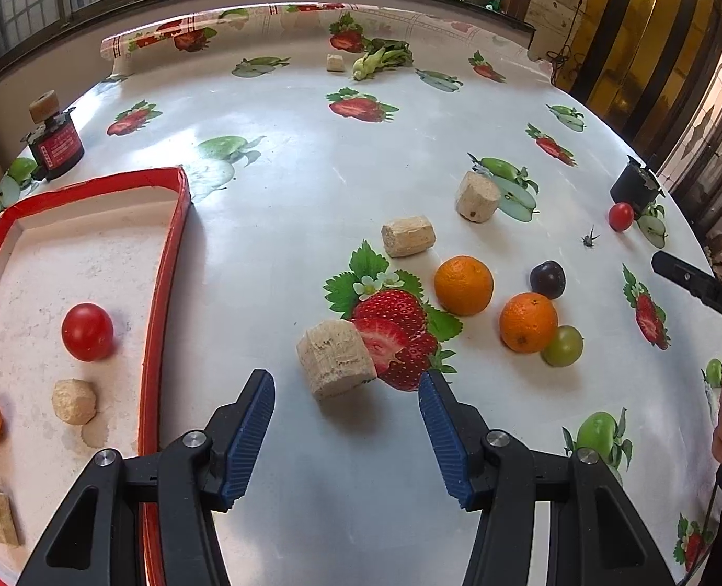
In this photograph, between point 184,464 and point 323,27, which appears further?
point 323,27

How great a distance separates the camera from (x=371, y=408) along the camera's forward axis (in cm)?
15.0

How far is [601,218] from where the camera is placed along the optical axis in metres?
0.280

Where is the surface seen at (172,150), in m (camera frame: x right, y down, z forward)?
(-0.170, -0.131, 0.236)

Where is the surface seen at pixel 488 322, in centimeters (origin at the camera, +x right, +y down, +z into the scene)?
(7.8, 1.8, 18.6)

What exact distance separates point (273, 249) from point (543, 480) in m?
0.180

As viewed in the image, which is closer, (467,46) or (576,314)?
(576,314)

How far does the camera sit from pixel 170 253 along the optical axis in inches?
6.04

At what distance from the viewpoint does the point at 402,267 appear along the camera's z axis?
198 millimetres

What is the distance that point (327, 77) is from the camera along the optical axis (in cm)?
34.9

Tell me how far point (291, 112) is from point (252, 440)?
30.5 centimetres

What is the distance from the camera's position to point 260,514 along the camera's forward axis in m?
0.115

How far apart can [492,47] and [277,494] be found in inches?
28.89

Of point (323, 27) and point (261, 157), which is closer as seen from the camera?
point (261, 157)

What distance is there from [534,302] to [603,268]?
149mm

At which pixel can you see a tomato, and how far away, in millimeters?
[88,332], 119 millimeters

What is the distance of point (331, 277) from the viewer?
0.186 meters

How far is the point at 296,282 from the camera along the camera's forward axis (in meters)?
0.182
